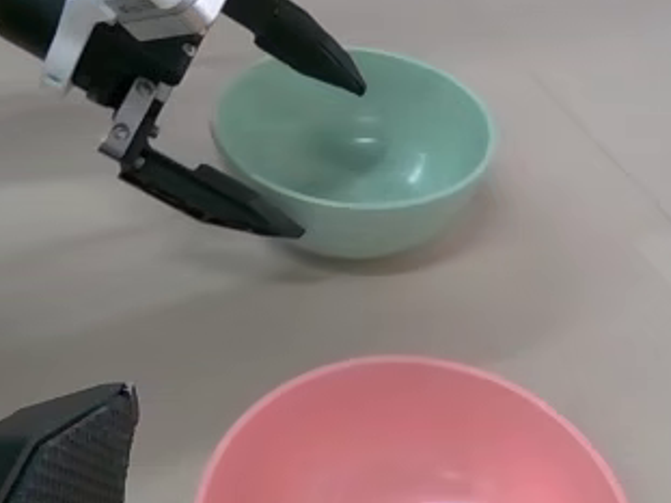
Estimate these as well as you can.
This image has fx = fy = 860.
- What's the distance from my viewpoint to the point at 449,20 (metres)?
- The estimated depth of the point at 449,20 from the camera is 0.576 metres.
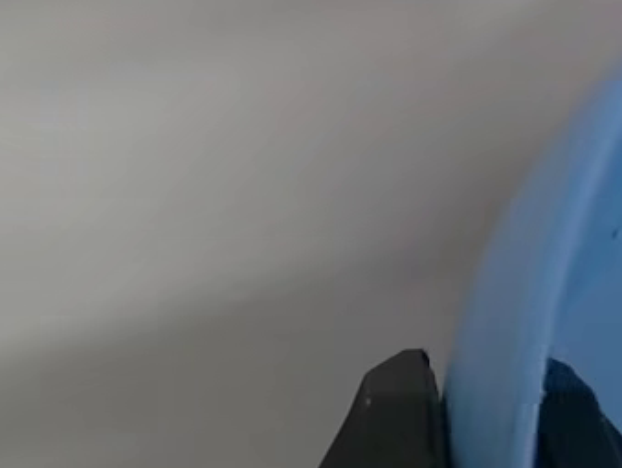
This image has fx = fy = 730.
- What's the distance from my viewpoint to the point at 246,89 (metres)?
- The estimated depth of the point at 246,89 from the camera is 0.122 metres.
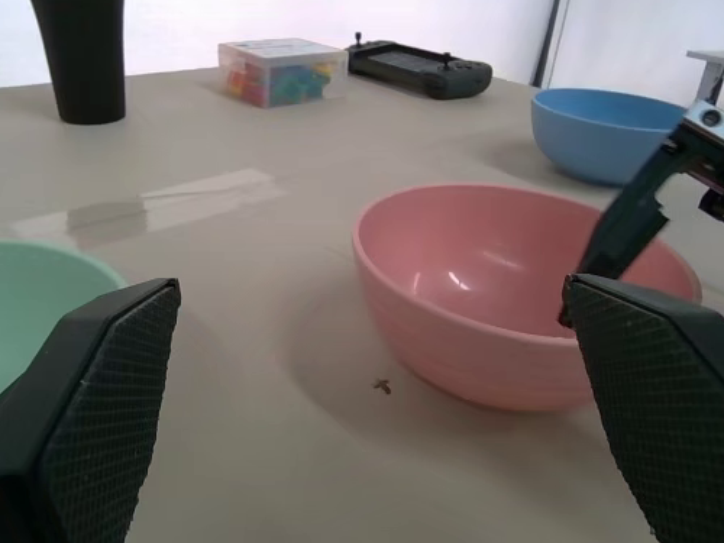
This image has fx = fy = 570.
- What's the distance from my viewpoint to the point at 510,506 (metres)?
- The estimated depth of the point at 510,506 from the camera is 0.193 metres.
